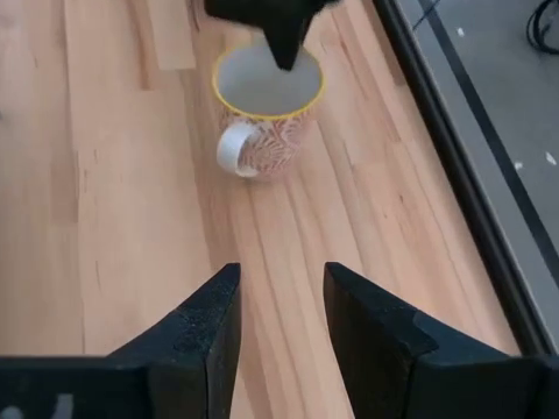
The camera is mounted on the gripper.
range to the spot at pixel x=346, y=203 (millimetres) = 402
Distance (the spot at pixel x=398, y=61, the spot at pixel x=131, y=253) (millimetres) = 397
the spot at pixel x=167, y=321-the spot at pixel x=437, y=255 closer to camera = spot at pixel x=167, y=321
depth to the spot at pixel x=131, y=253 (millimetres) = 331
